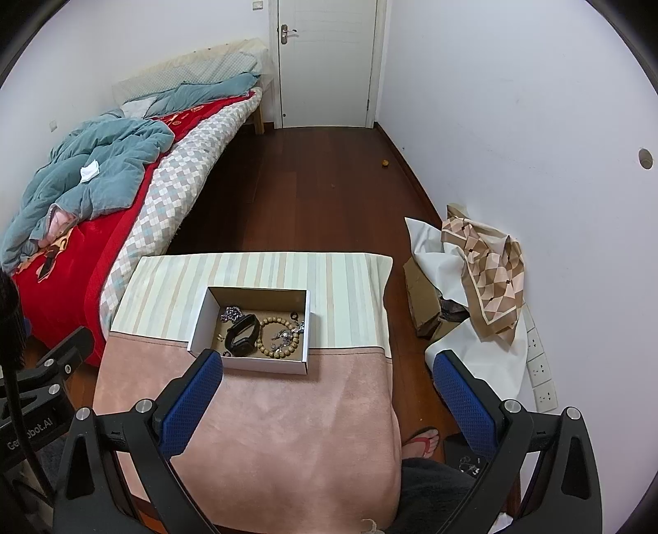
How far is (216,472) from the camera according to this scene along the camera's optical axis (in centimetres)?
27.8

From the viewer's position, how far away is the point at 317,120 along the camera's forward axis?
2.04m

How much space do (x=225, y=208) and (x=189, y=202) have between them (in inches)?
25.32

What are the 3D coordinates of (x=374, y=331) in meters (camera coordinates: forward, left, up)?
(0.439, -0.083, -0.093)

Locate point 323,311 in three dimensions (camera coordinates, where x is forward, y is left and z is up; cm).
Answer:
(46.0, 0.7, -6.0)

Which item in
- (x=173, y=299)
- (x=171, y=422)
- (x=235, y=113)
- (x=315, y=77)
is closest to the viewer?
(x=171, y=422)

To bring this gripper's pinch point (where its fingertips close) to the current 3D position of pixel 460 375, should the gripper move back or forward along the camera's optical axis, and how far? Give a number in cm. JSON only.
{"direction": "back", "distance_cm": 4.4}

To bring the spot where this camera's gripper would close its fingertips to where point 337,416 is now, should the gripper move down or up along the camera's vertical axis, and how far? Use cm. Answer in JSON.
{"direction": "down", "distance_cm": 17.5}

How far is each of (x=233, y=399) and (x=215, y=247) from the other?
94.2 centimetres

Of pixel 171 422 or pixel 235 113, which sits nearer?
pixel 171 422

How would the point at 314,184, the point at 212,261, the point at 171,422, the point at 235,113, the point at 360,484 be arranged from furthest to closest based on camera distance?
the point at 314,184 → the point at 235,113 → the point at 212,261 → the point at 360,484 → the point at 171,422

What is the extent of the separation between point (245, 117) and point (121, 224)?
1.11 meters

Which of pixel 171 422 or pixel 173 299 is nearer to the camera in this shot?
pixel 171 422

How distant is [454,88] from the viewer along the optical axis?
0.80m

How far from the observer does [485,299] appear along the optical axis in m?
0.69

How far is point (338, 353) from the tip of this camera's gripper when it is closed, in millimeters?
298

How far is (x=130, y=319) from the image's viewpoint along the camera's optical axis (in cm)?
42.2

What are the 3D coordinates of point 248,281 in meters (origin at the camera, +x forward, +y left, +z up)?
(0.495, 0.159, -0.004)

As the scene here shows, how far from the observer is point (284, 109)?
1.91 metres

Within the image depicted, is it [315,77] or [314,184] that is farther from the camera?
[315,77]

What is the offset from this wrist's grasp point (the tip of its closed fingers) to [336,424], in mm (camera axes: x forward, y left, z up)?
(213, -12, -186)

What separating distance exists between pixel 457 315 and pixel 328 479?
0.67 m

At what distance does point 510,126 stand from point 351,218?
0.89 meters

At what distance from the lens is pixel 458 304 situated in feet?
2.49

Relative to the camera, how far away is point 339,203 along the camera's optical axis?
136.1 cm

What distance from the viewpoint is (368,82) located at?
5.670ft

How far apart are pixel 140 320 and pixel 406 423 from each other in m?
0.81
